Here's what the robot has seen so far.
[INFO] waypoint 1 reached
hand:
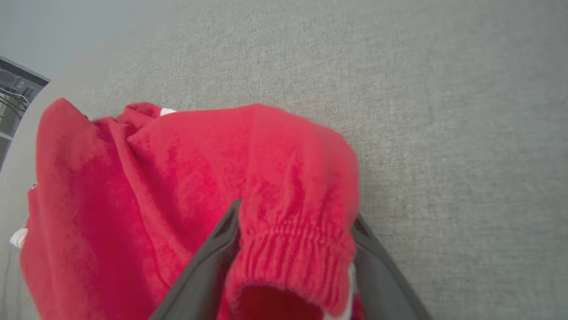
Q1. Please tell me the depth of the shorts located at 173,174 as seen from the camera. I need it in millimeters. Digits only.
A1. 136

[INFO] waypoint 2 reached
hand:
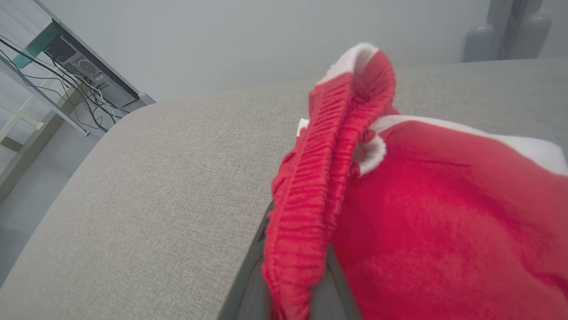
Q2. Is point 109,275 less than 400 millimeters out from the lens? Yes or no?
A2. Yes.

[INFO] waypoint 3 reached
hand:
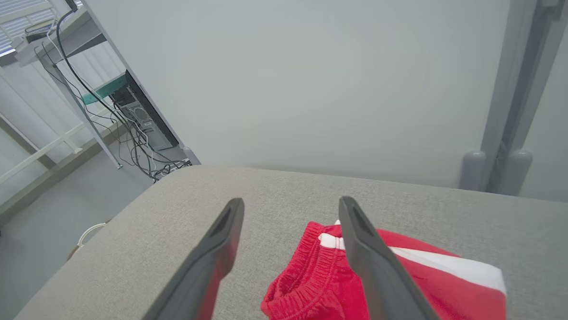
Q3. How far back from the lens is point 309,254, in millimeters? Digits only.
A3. 197

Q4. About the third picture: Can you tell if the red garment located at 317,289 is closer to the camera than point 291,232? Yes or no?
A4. Yes.

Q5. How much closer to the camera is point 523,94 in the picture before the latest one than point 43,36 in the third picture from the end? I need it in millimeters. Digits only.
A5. 512

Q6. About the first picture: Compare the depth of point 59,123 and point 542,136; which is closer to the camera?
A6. point 542,136

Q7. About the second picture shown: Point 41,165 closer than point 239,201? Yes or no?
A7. No.

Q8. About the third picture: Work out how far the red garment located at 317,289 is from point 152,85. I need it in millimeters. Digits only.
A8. 817

